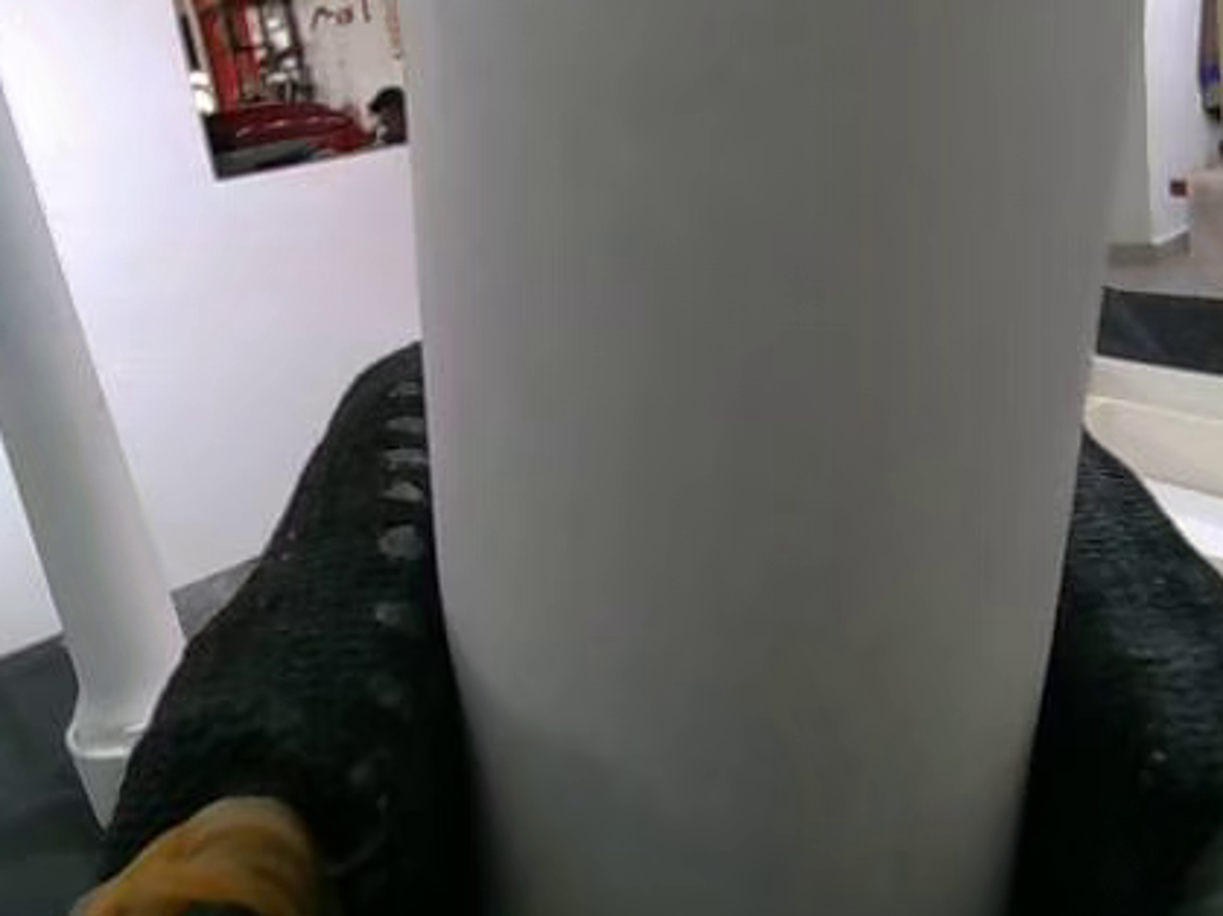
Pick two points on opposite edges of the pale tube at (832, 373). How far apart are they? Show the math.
Physical size ≈ 3.2 cm
Edge pixels: (430, 373), (1084, 373)
Size in the image = 1084 − 430 = 654 px
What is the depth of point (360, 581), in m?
0.061
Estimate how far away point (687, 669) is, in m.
0.053
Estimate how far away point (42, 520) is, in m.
0.388
